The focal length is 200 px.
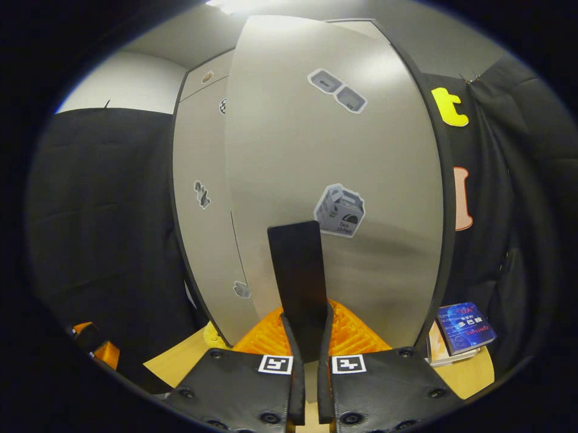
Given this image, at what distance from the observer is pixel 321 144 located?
0.120m

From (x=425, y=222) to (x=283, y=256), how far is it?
96 mm

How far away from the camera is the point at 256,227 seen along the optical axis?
0.145m

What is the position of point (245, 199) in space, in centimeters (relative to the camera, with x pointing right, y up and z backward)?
(-3.4, 1.5, -14.5)

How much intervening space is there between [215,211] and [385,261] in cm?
14.4

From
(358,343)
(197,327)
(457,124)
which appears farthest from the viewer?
(197,327)

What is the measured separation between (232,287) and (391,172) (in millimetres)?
173

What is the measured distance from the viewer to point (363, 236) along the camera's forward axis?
122 millimetres

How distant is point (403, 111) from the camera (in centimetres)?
9.4

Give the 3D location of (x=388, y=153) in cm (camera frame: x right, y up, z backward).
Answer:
(6.3, 4.7, -10.6)

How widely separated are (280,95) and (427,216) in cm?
14.6

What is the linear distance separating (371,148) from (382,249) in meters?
0.078

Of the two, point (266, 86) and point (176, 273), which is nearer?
point (266, 86)

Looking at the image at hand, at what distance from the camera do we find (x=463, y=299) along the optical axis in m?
0.244

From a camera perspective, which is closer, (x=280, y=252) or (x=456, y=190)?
(x=280, y=252)

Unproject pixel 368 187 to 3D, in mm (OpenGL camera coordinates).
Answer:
(51, 21, -115)

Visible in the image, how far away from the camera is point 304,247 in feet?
0.378

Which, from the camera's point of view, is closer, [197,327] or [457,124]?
[457,124]

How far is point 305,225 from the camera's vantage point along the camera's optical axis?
11.5 cm

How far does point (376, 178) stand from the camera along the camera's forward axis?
0.369 feet

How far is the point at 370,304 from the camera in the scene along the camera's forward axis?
129 millimetres

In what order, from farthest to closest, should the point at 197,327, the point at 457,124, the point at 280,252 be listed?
the point at 197,327, the point at 457,124, the point at 280,252

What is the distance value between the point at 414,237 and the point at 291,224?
8.4cm
